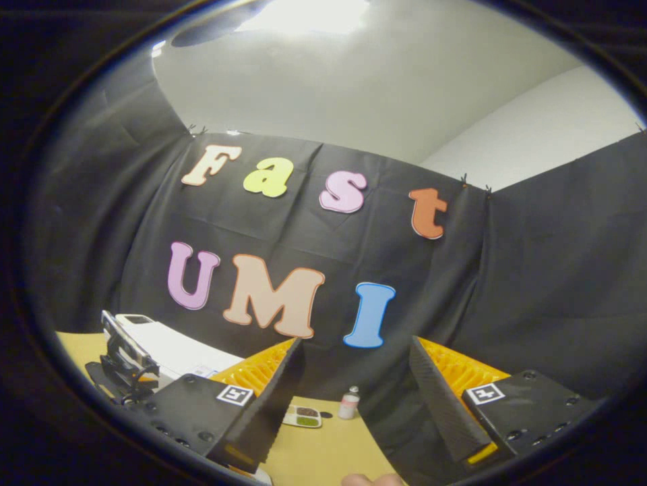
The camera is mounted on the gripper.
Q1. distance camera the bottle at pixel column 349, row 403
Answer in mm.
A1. 592 millimetres.

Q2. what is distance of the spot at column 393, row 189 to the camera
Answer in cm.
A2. 93.6 centimetres.

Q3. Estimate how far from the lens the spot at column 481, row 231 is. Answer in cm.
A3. 81.5 centimetres.

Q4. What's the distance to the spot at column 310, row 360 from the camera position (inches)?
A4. 30.6 inches.

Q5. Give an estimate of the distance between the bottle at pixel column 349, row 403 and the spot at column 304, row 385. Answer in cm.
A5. 23.5 centimetres.

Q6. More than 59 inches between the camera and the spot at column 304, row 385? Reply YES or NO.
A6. NO.

